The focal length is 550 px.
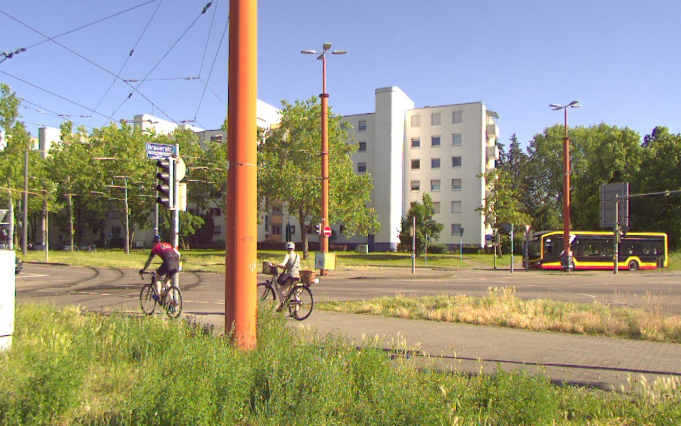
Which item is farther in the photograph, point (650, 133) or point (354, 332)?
point (650, 133)

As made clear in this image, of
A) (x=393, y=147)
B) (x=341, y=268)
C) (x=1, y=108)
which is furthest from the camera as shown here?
(x=393, y=147)

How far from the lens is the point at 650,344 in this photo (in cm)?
900

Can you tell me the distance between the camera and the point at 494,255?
2313 inches

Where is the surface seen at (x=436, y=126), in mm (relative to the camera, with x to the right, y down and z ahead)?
(12245, -10796, 74443)

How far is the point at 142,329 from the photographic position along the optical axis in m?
7.48

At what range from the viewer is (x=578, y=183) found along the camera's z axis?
269 feet

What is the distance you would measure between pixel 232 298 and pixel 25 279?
20011 mm

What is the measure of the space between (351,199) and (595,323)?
4541cm

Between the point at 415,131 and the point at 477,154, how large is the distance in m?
8.46

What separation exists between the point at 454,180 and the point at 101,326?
225 ft

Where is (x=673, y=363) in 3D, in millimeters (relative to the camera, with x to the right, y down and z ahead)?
(4246, 1868, 7623)

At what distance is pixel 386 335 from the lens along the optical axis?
9227 millimetres

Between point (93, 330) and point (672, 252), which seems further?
point (672, 252)

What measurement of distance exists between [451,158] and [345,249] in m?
21.0

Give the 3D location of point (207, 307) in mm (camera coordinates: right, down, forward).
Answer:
(-3163, 2153, 12687)

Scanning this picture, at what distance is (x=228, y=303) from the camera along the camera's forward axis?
741 centimetres

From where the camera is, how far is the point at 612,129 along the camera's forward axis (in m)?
81.6

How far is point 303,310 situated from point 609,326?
572 centimetres

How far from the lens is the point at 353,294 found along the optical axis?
16513 millimetres

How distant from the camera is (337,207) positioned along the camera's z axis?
5362 centimetres

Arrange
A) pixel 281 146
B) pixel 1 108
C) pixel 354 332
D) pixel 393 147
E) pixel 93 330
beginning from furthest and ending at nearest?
pixel 393 147 > pixel 281 146 > pixel 1 108 > pixel 354 332 > pixel 93 330

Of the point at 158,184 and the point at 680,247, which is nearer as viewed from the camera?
the point at 158,184
